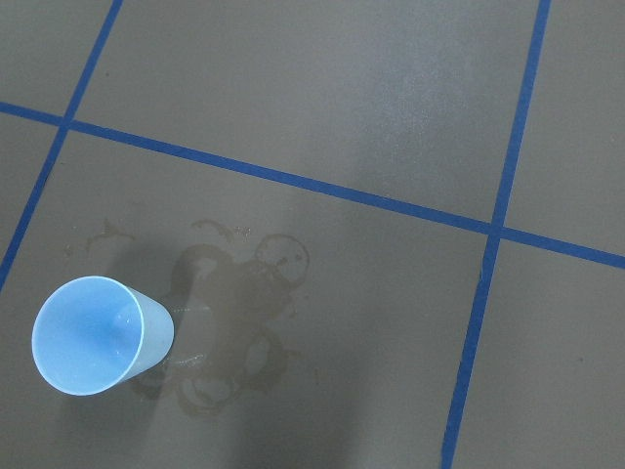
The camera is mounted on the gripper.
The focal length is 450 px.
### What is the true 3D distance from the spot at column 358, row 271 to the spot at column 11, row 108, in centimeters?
36.3 cm.

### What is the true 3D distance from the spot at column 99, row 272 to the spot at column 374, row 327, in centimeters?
24.1 cm.

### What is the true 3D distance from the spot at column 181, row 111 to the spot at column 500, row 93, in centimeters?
28.8 cm.

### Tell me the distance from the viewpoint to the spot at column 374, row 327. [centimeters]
36.6 cm.

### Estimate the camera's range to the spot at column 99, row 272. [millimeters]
391 mm.

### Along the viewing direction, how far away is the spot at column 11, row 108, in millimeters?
429 mm.

